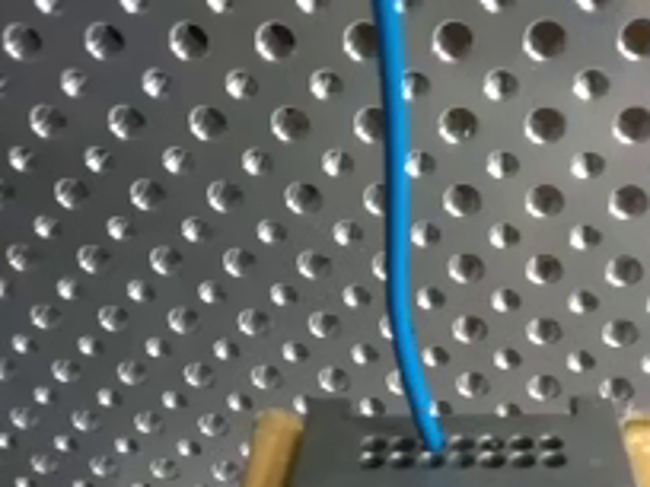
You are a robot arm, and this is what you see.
Distance from point (7, 307) to point (211, 367) in inches?
About 2.3 inches.
how far away is point (587, 377) from the camera in this shot
Measure in inches.
Around 10.0 inches.
Say the depth of point (556, 326). Measure in inches.
It's about 9.8 inches away.
Let me know the depth of point (546, 132). Measure in inches.
Estimated at 8.7 inches.
What's the z-distance of point (358, 62) from the camera in inches?
Around 8.6 inches.
Does the camera see point (218, 39) from a shorter distance than point (211, 367)?
Yes
